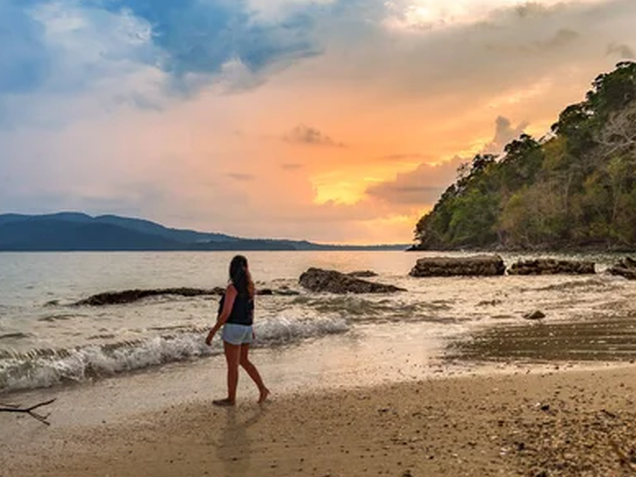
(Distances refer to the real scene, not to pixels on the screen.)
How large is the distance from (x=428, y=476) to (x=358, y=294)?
72.7 feet

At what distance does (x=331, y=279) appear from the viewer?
97.6 ft

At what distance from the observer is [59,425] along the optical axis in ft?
22.1

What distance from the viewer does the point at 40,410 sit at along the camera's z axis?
7541mm

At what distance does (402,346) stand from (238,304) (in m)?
5.07

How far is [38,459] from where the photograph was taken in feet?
18.1

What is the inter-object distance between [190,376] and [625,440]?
6.64 m

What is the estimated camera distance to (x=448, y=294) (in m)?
25.7

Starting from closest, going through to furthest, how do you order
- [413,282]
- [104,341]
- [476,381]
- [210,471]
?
[210,471] < [476,381] < [104,341] < [413,282]

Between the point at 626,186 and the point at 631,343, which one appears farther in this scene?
the point at 626,186

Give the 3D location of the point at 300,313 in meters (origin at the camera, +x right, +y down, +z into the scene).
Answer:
(-0.55, 2.35, 18.69)

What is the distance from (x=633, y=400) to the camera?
6191 millimetres

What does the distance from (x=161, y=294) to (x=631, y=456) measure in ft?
78.2

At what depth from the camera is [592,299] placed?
844 inches

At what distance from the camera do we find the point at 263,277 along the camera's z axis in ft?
141

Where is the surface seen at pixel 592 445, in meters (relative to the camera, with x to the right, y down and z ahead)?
(2.16, 1.63, 4.83)

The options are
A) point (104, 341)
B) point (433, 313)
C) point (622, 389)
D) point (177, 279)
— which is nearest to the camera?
point (622, 389)

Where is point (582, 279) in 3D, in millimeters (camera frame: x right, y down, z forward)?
(13569, 2096, 31277)

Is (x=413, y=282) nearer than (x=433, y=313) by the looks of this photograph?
No

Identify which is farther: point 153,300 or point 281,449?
point 153,300

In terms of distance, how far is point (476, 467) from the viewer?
182 inches

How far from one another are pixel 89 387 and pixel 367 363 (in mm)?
4501

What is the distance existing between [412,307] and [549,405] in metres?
14.2
